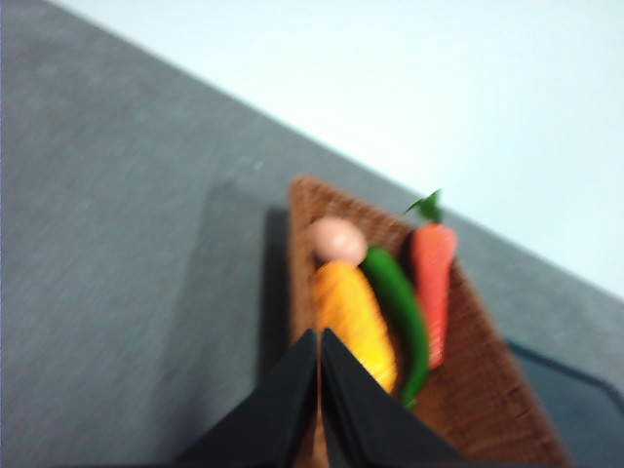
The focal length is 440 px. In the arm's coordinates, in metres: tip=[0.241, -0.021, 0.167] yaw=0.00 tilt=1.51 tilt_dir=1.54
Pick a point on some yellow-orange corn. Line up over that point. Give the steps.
Yellow-orange corn: at (353, 320)
Where the gripper would land: below the picture
Offset right in the picture ≈ 0.064 m
Offset up in the picture ≈ 0.142 m
Picture right, in the arm's axes = (cos(yaw), sin(yaw)) = (cos(0.00), sin(0.00)) = (1.000, 0.000)
Picture up, in the arm's axes = (-sin(yaw), cos(yaw)) = (0.000, 1.000)
Move = offset right × picture right + offset up × picture up = 0.064 × (1.000, 0.000) + 0.142 × (0.000, 1.000) = (0.064, 0.142) m
New position = tip + move = (0.241, -0.021) + (0.064, 0.142) = (0.305, 0.121) m
Distance to move = √(0.064² + 0.142²) = 0.156 m
Lined up before the move (within 0.02 m)? 0.156 ≥ 0.02, so no
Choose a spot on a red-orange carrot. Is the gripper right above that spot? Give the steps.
Red-orange carrot: at (434, 283)
Where the gripper would land: below the picture
Offset right in the picture ≈ 0.158 m
Offset up in the picture ≈ 0.257 m
Picture right, in the arm's axes = (cos(yaw), sin(yaw)) = (cos(0.00), sin(0.00)) = (1.000, 0.000)
Picture up, in the arm's axes = (-sin(yaw), cos(yaw)) = (0.000, 1.000)
Move = offset right × picture right + offset up × picture up = 0.158 × (1.000, 0.000) + 0.257 × (0.000, 1.000) = (0.158, 0.257) m
New position = tip + move = (0.241, -0.021) + (0.158, 0.257) = (0.399, 0.236) m
Distance to move = √(0.158² + 0.257²) = 0.302 m
Lined up (within 0.02 m)? 0.302 ≥ 0.02, so no
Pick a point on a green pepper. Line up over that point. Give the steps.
Green pepper: at (399, 303)
Where the gripper would land: below the picture
Offset right in the picture ≈ 0.127 m
Offset up in the picture ≈ 0.230 m
Picture right, in the arm's axes = (cos(yaw), sin(yaw)) = (cos(0.00), sin(0.00)) = (1.000, 0.000)
Picture up, in the arm's axes = (-sin(yaw), cos(yaw)) = (0.000, 1.000)
Move = offset right × picture right + offset up × picture up = 0.127 × (1.000, 0.000) + 0.230 × (0.000, 1.000) = (0.127, 0.230) m
New position = tip + move = (0.241, -0.021) + (0.127, 0.230) = (0.368, 0.209) m
Distance to move = √(0.127² + 0.230²) = 0.263 m
Lined up before the move (within 0.02 m)? 0.263 ≥ 0.02, so no
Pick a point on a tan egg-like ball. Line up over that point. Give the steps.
Tan egg-like ball: at (336, 239)
Where the gripper would land: below the picture
Offset right in the picture ≈ 0.057 m
Offset up in the picture ≈ 0.264 m
Picture right, in the arm's axes = (cos(yaw), sin(yaw)) = (cos(0.00), sin(0.00)) = (1.000, 0.000)
Picture up, in the arm's axes = (-sin(yaw), cos(yaw)) = (0.000, 1.000)
Move = offset right × picture right + offset up × picture up = 0.057 × (1.000, 0.000) + 0.264 × (0.000, 1.000) = (0.057, 0.264) m
New position = tip + move = (0.241, -0.021) + (0.057, 0.264) = (0.298, 0.243) m
Distance to move = √(0.057² + 0.264²) = 0.270 m
Lined up before the move (within 0.02 m)? 0.270 ≥ 0.02, so no
